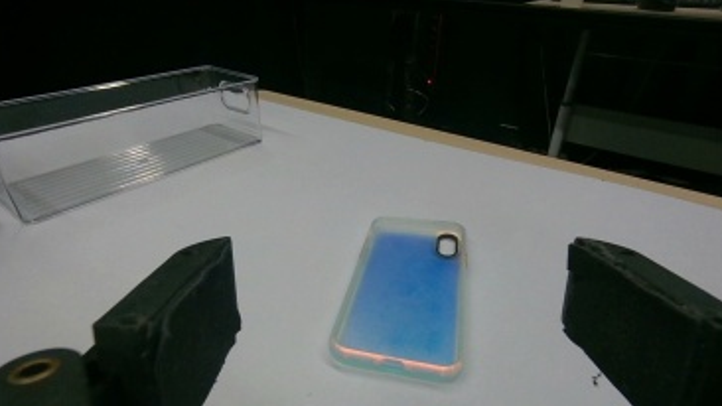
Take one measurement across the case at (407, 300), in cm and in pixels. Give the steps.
Physical span ≈ 7.5 cm
Opposite edges: (347, 299), (463, 301)
Span in pixels = √((463 − 347)² + (301 − 299)²) = 116 px
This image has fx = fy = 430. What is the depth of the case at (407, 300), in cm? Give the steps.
Distance from the camera = focal length × physical span / span in pixels = 430 × 7.5 / 116 = 27.8 cm
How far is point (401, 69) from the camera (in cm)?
186.2
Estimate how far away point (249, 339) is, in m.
0.246
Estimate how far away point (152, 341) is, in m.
0.062
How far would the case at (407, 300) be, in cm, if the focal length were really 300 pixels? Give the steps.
Distance from the camera = focal length × physical span / span in pixels = 300 × 7.5 / 116 = 19.4 cm
